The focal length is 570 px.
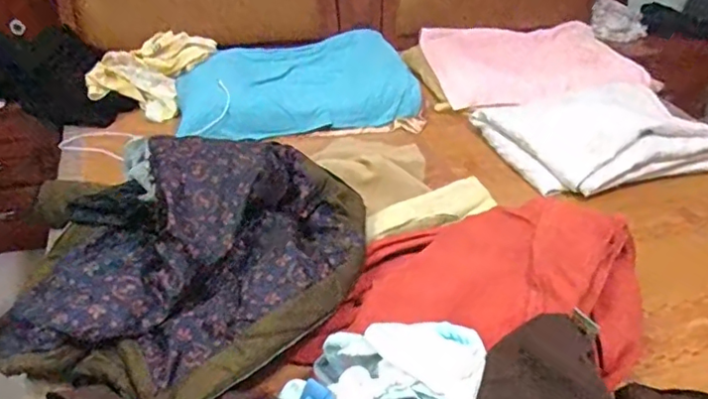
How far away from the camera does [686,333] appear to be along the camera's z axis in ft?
3.284

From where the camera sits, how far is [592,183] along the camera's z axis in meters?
1.318

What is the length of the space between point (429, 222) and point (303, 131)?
539mm

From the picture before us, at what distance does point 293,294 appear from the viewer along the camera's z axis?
2.713 feet

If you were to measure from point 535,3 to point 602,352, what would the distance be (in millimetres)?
1644

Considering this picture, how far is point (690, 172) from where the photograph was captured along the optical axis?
1441 millimetres

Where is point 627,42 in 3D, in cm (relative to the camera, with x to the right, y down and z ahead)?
(96.1, -55.3, 208.4)

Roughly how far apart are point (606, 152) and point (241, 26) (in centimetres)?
113.7

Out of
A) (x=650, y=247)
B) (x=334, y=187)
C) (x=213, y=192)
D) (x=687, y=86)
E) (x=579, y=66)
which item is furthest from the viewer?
(x=687, y=86)

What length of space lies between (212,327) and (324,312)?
165mm

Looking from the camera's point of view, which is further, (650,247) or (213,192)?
(650,247)

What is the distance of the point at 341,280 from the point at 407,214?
281 mm

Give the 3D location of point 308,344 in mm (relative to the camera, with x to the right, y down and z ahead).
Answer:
(-71, 228, 892)

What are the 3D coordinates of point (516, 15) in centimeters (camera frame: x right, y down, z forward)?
(59.4, -67.5, 215.9)

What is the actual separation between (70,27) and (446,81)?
108.8 centimetres

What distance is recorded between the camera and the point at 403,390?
28.80 inches

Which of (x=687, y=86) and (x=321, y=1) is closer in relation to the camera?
(x=321, y=1)

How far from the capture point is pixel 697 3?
2259 millimetres

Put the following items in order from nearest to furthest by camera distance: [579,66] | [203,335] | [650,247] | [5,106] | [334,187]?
[203,335]
[334,187]
[650,247]
[5,106]
[579,66]

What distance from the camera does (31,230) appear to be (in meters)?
1.636

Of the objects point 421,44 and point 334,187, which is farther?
point 421,44

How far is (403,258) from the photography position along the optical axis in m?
0.951

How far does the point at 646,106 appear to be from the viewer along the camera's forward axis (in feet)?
5.051
